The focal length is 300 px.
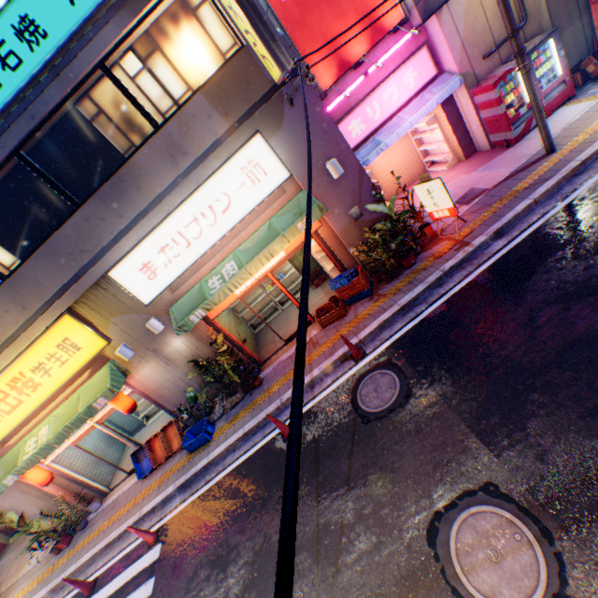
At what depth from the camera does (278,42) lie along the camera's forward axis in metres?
6.10

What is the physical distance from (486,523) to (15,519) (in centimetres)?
1392

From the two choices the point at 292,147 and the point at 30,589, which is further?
the point at 30,589

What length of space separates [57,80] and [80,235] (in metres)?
3.25

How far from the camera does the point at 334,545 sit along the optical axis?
5.00 m

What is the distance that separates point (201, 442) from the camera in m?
9.13

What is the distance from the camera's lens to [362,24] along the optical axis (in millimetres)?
8258

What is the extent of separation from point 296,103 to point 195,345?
734cm

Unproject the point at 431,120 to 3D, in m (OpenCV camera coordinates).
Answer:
(4.76, -6.45, 10.77)

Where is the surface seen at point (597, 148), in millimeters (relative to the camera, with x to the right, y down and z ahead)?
(7184, -3631, 7195)

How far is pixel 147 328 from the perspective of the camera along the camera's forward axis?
895 centimetres

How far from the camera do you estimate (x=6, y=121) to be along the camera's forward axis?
6375 mm

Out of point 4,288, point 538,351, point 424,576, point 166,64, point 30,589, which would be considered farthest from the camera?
point 30,589

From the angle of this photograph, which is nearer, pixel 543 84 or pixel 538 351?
pixel 538 351

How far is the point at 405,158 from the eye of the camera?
12.5 meters

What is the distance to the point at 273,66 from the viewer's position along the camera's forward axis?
645cm

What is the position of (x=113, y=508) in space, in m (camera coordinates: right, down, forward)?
(-6.24, 7.05, 10.05)

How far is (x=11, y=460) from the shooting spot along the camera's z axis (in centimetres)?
924

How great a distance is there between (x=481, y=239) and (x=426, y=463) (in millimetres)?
5579

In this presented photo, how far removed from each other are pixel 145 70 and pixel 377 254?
7.16m

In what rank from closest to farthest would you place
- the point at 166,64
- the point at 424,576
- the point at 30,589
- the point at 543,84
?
the point at 424,576 → the point at 166,64 → the point at 543,84 → the point at 30,589

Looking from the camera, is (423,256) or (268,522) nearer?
(268,522)

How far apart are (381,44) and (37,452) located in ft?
52.2
